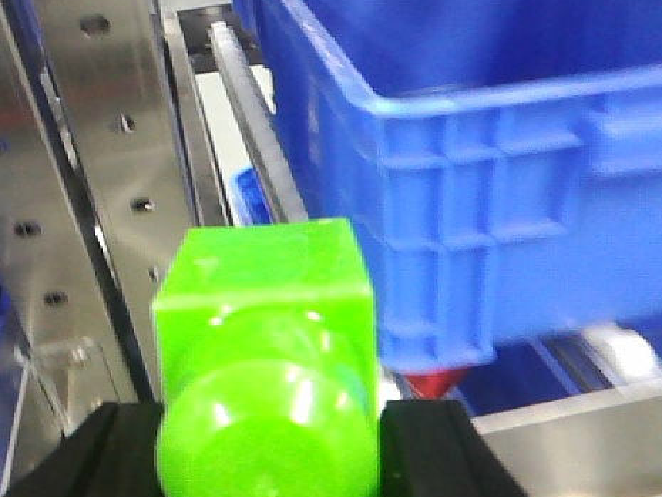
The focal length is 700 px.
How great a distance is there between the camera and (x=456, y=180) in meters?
0.341

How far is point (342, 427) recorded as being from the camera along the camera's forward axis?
9.2 cm

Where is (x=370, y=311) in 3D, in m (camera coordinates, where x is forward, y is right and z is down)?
(0.103, 0.006, 0.009)

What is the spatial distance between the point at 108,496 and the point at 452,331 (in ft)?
1.057

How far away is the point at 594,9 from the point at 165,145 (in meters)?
0.468

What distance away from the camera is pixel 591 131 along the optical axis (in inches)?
13.20

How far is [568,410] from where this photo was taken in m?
0.372

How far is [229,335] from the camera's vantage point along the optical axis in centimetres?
9.5

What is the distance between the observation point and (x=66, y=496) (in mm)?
82

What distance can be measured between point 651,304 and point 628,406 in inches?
3.02

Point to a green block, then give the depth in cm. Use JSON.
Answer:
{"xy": [264, 366], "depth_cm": 9.1}

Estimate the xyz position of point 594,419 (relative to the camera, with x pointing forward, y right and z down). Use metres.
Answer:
(0.372, 0.132, 0.087)

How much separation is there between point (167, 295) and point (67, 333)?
316mm

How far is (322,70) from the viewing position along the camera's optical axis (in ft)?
1.290

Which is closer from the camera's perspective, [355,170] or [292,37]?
[355,170]

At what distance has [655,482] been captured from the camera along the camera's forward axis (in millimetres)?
407

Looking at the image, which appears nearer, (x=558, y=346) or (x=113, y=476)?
(x=113, y=476)
